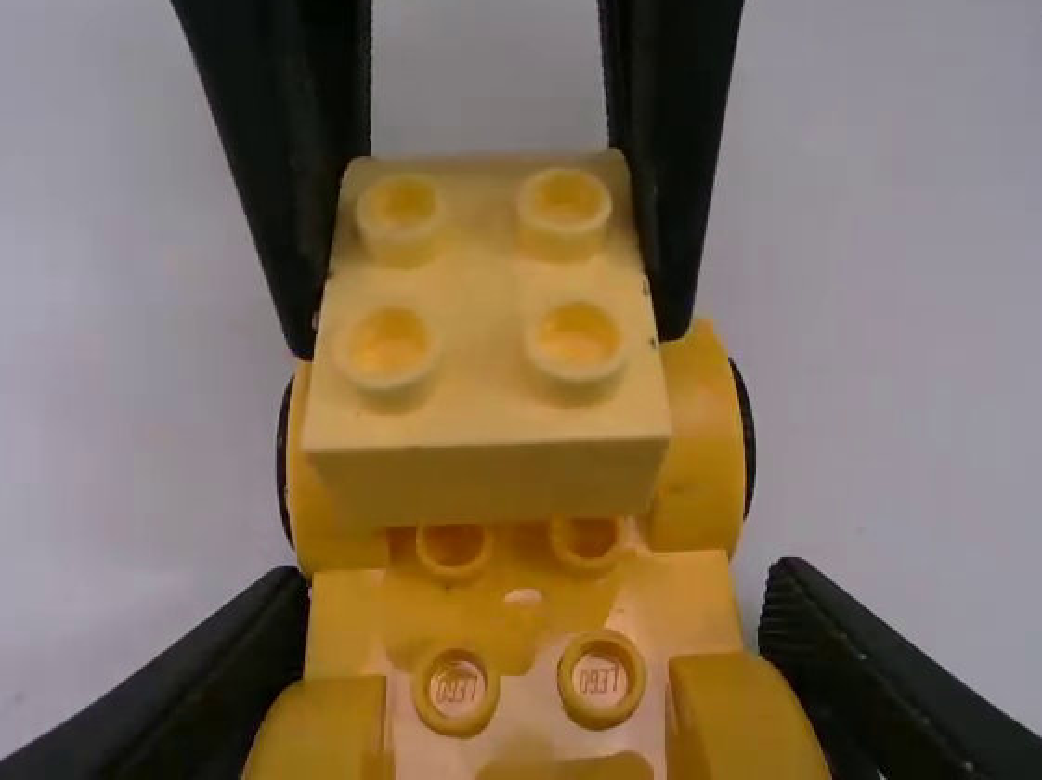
* **true width of the yellow block seen at x=493, y=428:** 3 centimetres
* **distance camera to the studs seen at x=452, y=550:** 8 centimetres
